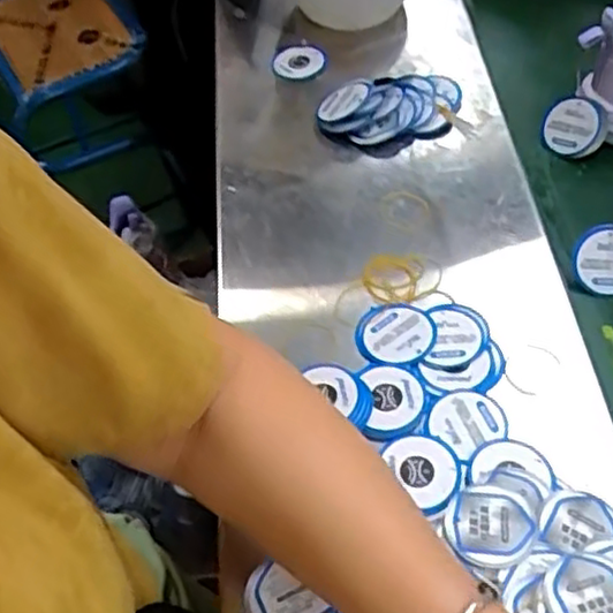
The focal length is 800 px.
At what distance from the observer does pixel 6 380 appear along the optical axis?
28.6cm

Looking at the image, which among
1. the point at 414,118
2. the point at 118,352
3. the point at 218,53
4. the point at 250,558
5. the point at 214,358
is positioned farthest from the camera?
the point at 218,53

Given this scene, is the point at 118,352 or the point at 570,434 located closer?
the point at 118,352

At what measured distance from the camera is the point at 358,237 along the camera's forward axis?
1.917 feet

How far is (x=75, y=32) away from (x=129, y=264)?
96.8cm

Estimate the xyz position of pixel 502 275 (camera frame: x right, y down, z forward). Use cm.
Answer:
(13.6, -2.1, 54.8)

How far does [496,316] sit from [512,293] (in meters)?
0.025

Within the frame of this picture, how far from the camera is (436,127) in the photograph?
2.007ft

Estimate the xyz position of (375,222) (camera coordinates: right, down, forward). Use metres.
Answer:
(0.051, -0.062, 0.589)

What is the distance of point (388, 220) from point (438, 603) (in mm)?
330

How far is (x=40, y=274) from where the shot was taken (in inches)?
11.03

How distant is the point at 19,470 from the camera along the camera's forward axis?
0.291 metres

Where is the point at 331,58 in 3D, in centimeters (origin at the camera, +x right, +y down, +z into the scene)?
(2.1, -21.3, 68.8)

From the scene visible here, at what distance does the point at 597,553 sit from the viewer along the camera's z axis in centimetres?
41.7

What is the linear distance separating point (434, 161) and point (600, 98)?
135 mm

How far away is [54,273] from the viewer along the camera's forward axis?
0.933ft

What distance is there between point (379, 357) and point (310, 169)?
0.180 meters

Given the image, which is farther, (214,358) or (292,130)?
(292,130)

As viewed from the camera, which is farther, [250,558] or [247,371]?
[250,558]

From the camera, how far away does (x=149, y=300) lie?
327mm

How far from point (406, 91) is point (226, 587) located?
0.394 metres

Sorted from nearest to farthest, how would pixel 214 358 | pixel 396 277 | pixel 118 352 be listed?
pixel 118 352 → pixel 214 358 → pixel 396 277

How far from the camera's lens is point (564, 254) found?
1.875 feet
